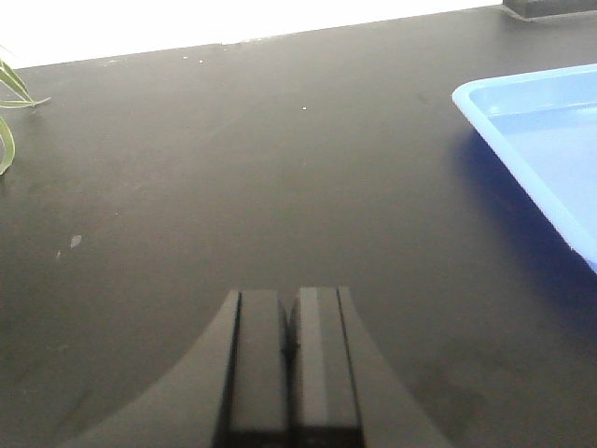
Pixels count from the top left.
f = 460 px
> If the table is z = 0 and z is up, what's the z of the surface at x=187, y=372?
Measured up from the table, the surface at x=187, y=372 is at 14.8 cm.
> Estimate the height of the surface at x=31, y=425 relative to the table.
Measured up from the table, the surface at x=31, y=425 is at 0.0 cm.
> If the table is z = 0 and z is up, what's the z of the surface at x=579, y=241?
Measured up from the table, the surface at x=579, y=241 is at 3.1 cm.
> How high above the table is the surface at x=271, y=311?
Relative to the table, the height of the surface at x=271, y=311 is 13.8 cm.
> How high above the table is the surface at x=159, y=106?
The surface at x=159, y=106 is 0.0 cm above the table.
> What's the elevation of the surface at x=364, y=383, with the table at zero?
The surface at x=364, y=383 is 14.4 cm above the table.
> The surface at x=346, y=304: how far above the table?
Measured up from the table, the surface at x=346, y=304 is at 13.8 cm.
